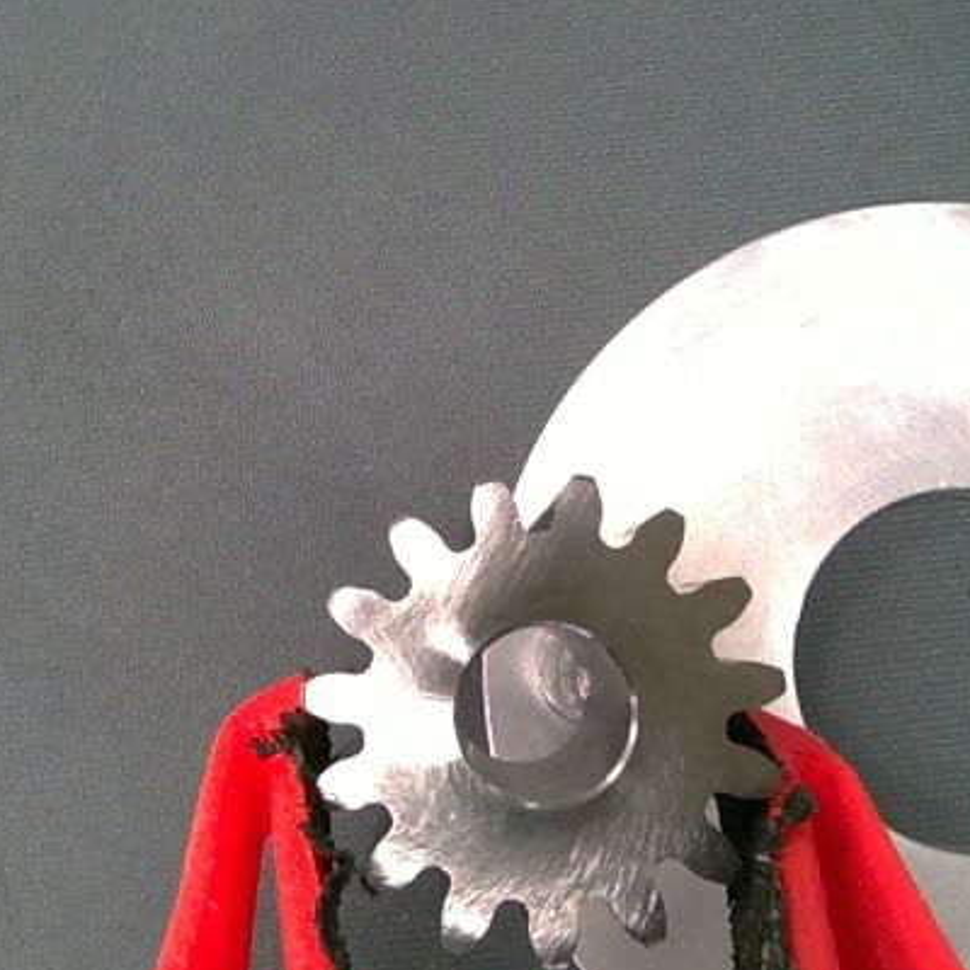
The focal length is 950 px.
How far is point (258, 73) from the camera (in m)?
0.15
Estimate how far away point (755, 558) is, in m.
0.13
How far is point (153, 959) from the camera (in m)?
0.13
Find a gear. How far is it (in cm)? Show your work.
Location: (571, 828)
Edges: (412, 583), (706, 877)
Size in pixels = √((706 - 412)² + (877 - 583)²) = 416 px
Physical size ≈ 3.4 cm
Depth = focal length · physical size / size in pixels = 950 · 3.4 / 416 = 7.8 cm
